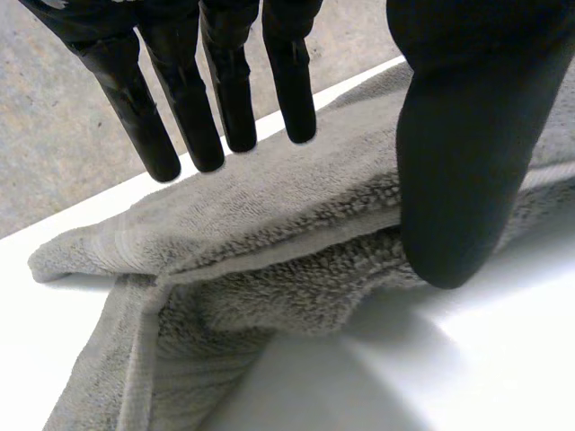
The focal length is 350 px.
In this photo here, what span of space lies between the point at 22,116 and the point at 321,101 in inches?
19.09

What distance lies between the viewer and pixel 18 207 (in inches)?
21.94

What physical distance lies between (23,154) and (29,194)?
0.063 metres

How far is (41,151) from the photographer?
551mm

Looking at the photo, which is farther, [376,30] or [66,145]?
[376,30]

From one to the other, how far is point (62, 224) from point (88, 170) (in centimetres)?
11.1

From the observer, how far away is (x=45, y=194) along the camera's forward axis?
1.862 ft

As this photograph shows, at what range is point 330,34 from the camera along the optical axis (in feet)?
2.301

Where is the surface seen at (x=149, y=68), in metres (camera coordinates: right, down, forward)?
(-0.230, -0.249, 0.581)

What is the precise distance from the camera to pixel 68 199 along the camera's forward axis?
0.583 meters

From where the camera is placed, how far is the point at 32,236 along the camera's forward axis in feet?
1.674

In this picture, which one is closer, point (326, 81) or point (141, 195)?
point (141, 195)

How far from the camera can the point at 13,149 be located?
53.5cm

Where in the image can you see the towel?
(269, 233)

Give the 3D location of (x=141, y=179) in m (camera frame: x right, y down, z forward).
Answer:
(-0.247, -0.066, 0.593)

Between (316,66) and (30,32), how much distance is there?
0.476 meters

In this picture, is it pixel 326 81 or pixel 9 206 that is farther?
pixel 326 81

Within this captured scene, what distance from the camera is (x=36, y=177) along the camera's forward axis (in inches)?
21.90
